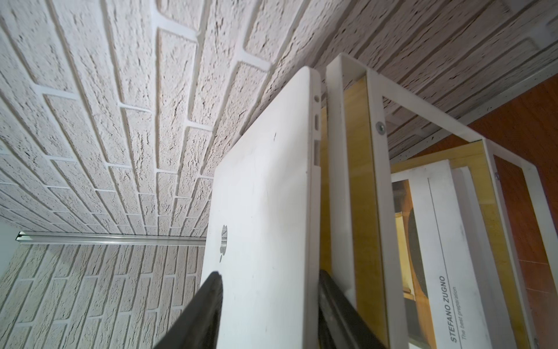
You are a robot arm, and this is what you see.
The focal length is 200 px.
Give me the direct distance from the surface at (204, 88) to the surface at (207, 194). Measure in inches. Roughly 14.1 in
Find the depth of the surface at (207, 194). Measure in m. Roughly 0.580 m
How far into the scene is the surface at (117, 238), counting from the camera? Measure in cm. Roughly 88.1 cm
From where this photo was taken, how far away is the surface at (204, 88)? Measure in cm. Roughly 28.1 cm
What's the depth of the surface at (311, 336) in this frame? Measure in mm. Roughly 87 mm
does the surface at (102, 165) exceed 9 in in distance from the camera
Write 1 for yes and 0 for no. 1
